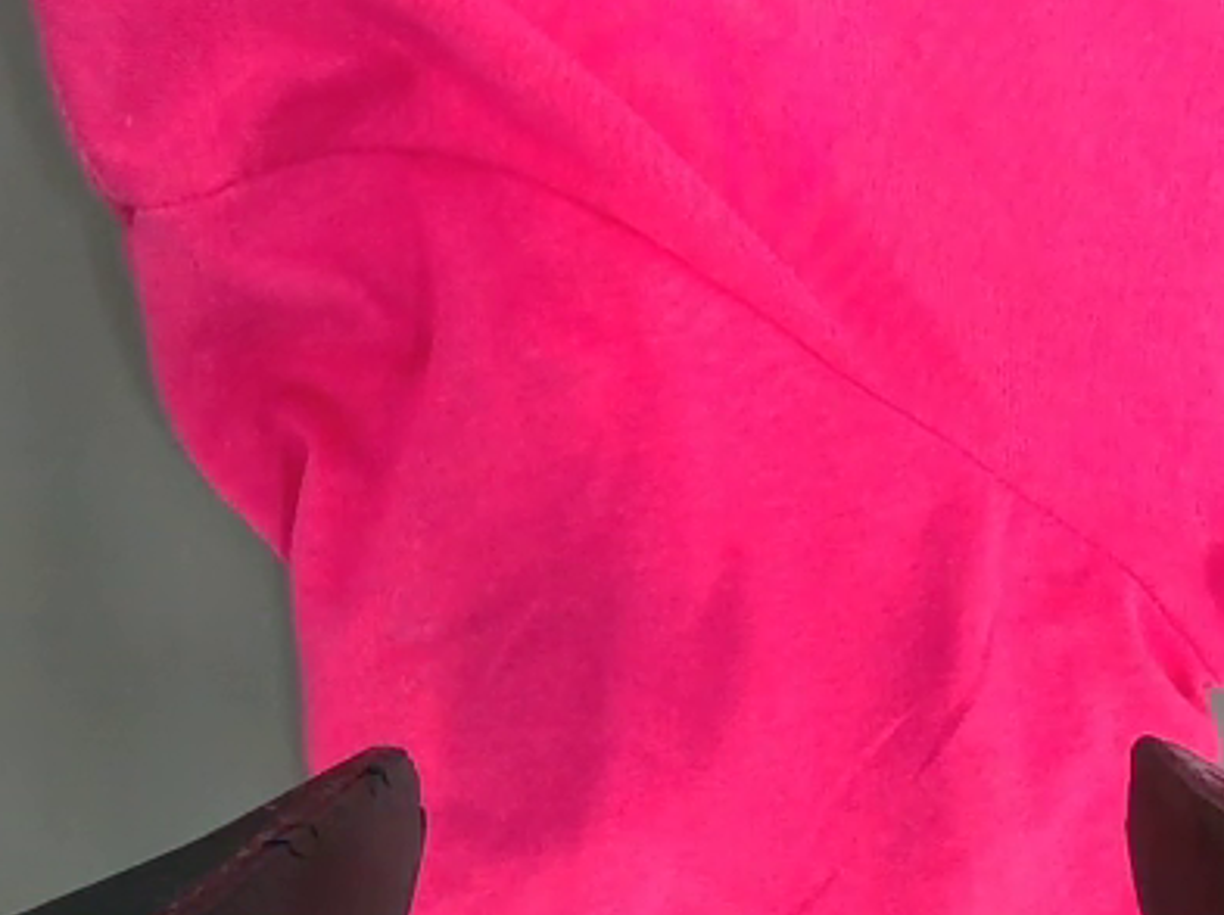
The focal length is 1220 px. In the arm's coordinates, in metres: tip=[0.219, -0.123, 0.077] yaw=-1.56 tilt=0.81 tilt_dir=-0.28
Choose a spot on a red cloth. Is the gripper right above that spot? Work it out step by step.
Red cloth: pixel (795, 340)
Where the gripper would land: (670, 693)
Error right in the picture ≈ 0.023 m
Error up in the picture ≈ 0.059 m
Picture right, in the arm's axes = (cos(yaw), sin(yaw)) = (cos(-1.56), sin(-1.56)) = (0.011, -1.000)
Picture up, in the arm's axes = (-sin(yaw), cos(yaw)) = (1.000, 0.011)
Move = error right * picture right + error up * picture up = 0.023 * (0.011, -1.000) + 0.059 * (1.000, 0.011) = (0.059, -0.022) m
New position = tip + move = (0.219, -0.123) + (0.059, -0.022) = (0.278, -0.145) m
Length of the move = sqrt(0.059^2 + (-0.022)^2) = 0.063 m
Lined up (within 0.02 m)? 0.063 >= 0.02, so no
